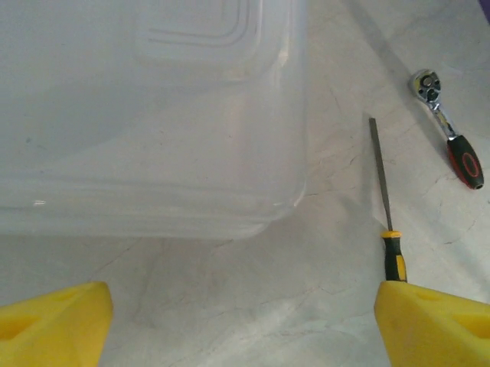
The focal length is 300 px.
<question>Which direction and how far sideways to align the fingertips with the red-black handle at (465, 162), in inches? Positive means left.</question>
<answer>-9.7</answer>
<question>In the direction the fingers point, how far is the red-black handle at (465, 162) ahead of the jaws, in inches?</question>
<answer>9.3</answer>
<question>How far ahead, along the approach direction, is the black-yellow handle at (395, 269) from the gripper fingers, in inches?</question>
<answer>5.8</answer>
<question>The black-yellow handle at (395, 269) sits on which side of the fingers, left or right?</question>
<answer>right</answer>
